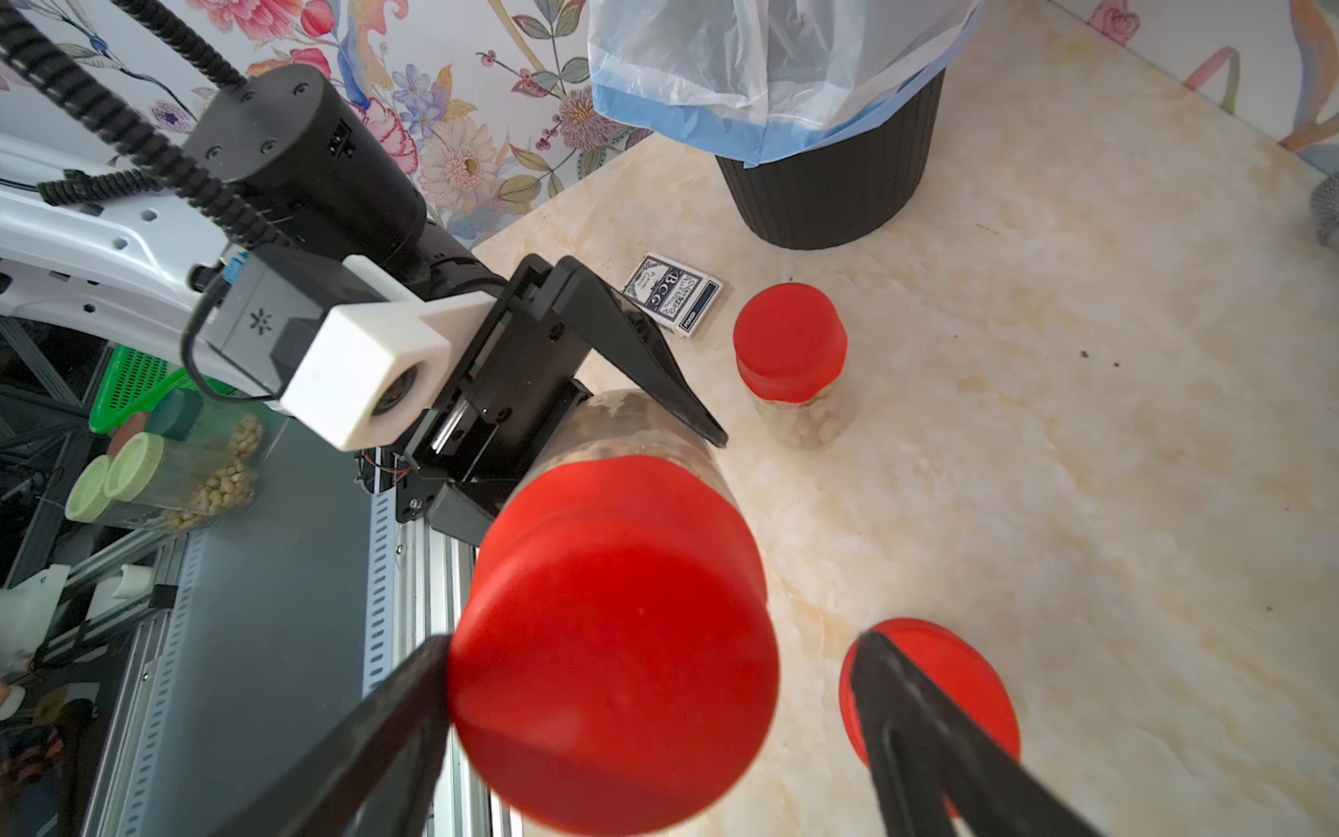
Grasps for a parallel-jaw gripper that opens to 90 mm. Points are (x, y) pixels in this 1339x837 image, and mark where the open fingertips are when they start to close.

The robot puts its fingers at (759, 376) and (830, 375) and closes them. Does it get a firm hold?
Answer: No

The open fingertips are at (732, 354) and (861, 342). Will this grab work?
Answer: Yes

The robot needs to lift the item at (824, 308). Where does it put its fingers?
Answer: [[727, 379], [860, 335]]

